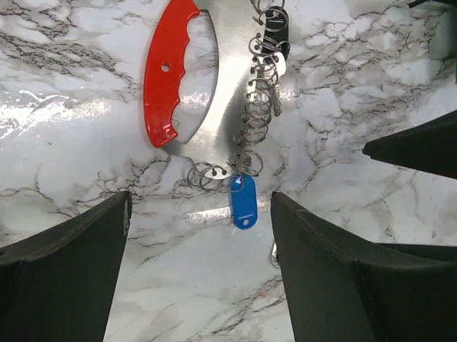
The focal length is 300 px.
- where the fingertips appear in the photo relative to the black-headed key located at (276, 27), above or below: below
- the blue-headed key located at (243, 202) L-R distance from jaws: right 0.03 meters
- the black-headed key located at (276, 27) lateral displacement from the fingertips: right 0.06 meters
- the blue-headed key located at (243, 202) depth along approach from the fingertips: 0.06 meters
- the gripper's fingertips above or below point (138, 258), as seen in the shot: above
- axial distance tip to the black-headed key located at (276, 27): 0.17 meters
